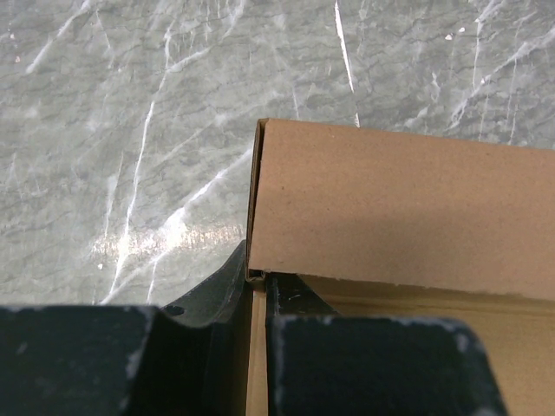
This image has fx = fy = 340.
The box at 391,199 is how far from the camera? No need to be exact. 10 cm
How much distance separates the camera from point 164,57? No need to be exact. 21 cm
How much farther from the camera is point 462,15 than point 101,299? No need to be exact. 4 cm
